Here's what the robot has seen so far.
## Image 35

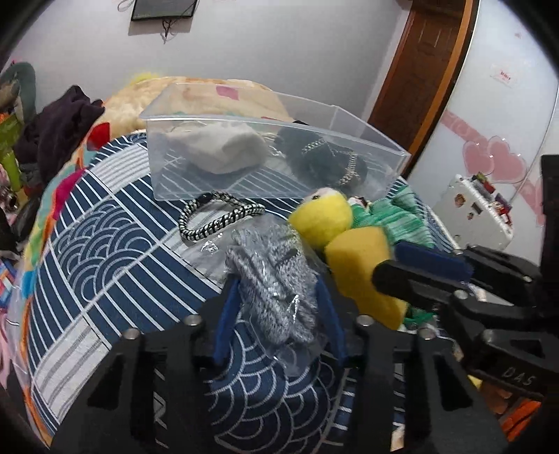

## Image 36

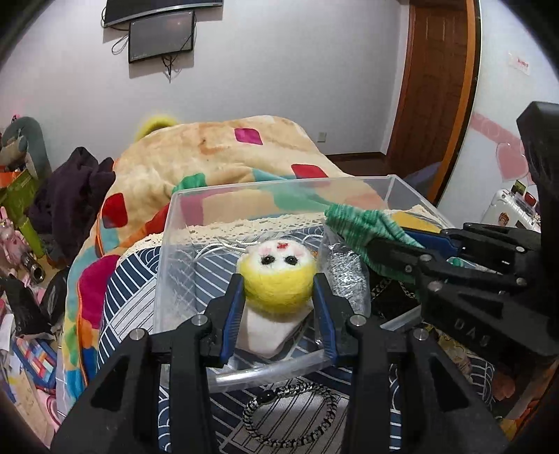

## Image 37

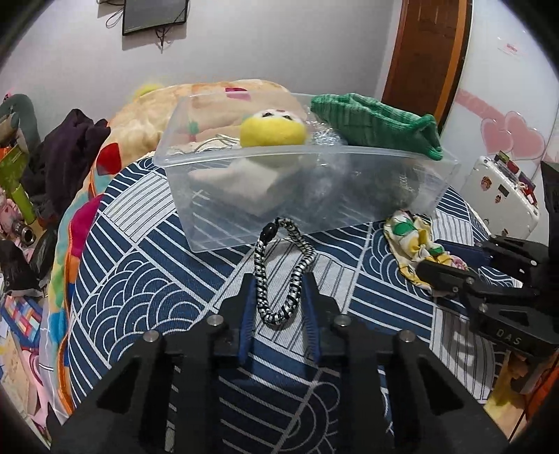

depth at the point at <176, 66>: 0.95m
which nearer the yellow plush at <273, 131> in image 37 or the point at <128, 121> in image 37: the yellow plush at <273, 131> in image 37
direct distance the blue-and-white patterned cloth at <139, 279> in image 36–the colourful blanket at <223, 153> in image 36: 0.43m
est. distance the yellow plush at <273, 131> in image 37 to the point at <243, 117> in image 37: 0.13m
